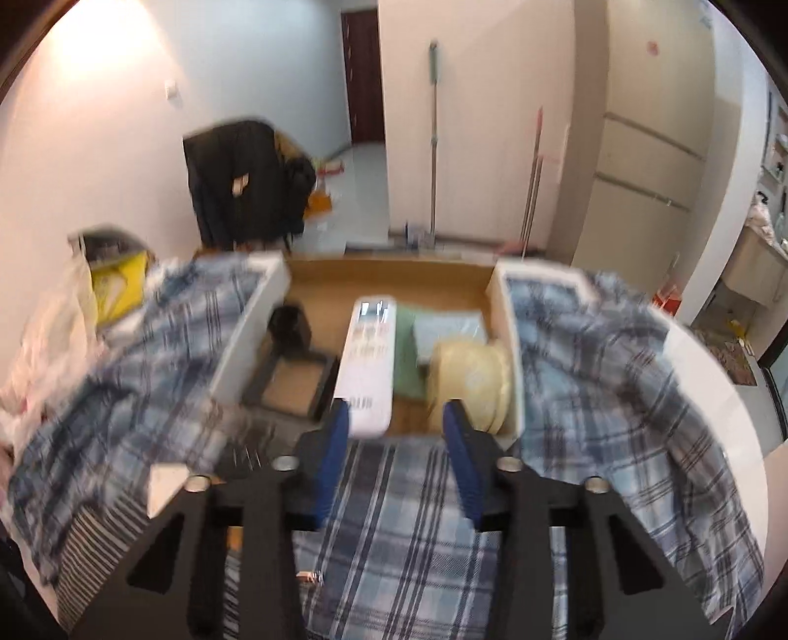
How wide is the white remote, so I know how far to open the claw? Round it. Use a full sentence. The width of the white remote is 0.04 m.
Work out how far the white remote is from the camera's viewpoint. Round it. Use a full sentence. The distance from the camera to the white remote is 0.27 m.
